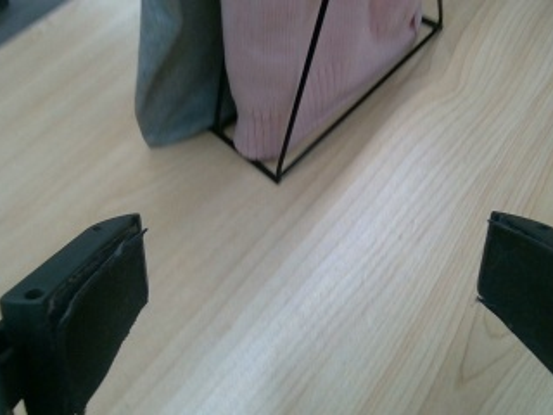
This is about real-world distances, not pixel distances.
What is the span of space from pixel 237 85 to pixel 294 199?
3.16 inches

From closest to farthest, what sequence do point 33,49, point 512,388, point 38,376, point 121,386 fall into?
point 38,376
point 512,388
point 121,386
point 33,49

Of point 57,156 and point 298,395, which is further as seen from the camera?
point 57,156

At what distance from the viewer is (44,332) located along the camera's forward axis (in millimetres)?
58

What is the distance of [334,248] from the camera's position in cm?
22.8

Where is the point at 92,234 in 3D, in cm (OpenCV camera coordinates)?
(-3.9, 0.6, 7.9)

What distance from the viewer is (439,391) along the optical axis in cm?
18.6

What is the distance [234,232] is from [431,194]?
0.416 ft

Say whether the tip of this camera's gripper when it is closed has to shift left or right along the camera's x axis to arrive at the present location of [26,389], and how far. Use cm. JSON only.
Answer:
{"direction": "left", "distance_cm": 4.9}

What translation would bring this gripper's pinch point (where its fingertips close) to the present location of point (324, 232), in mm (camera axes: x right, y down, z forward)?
(21, 8, 119)

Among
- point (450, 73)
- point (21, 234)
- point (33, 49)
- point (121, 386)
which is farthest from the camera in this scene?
point (33, 49)

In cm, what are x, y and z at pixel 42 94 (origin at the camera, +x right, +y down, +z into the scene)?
(-20.4, -9.9, 32.2)

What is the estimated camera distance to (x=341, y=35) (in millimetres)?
222

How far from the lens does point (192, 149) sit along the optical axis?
27.5 centimetres

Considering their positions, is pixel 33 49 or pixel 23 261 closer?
pixel 23 261

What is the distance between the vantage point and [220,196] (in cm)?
25.4

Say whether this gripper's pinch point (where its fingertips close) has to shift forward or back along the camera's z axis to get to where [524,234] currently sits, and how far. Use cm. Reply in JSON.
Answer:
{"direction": "back", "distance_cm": 3.5}

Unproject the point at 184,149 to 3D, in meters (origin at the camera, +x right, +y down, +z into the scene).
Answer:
(-0.068, -0.043, 0.275)

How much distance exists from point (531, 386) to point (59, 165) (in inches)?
12.94

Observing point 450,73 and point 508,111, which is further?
point 450,73

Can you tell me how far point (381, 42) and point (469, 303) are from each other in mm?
178

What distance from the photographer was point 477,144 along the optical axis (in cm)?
24.9

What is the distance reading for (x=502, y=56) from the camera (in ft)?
0.927

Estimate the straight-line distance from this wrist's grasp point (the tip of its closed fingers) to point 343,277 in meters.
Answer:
0.114

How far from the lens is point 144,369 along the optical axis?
20.8cm

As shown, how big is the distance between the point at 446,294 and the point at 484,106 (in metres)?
0.141

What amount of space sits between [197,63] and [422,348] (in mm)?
207
